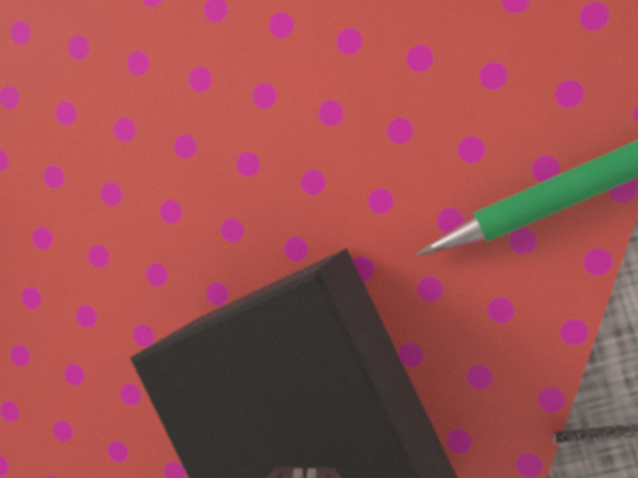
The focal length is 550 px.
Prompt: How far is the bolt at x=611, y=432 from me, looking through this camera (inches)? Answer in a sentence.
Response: The distance between the lens and the bolt at x=611, y=432 is 6.2 in.

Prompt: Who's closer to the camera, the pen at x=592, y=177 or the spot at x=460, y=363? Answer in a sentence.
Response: Between the pen at x=592, y=177 and the spot at x=460, y=363, the one that comes first in depth is the pen at x=592, y=177.

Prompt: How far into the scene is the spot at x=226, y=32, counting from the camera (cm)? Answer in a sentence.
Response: In camera coordinates, the spot at x=226, y=32 has a depth of 17.5 cm.

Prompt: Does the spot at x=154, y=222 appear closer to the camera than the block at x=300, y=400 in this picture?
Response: nope

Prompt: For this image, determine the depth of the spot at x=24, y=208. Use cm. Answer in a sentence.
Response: The estimated depth of the spot at x=24, y=208 from the camera is 19.8 cm.

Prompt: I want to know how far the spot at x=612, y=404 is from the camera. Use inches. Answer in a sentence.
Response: In this image, the depth of the spot at x=612, y=404 is roughly 6.4 in.

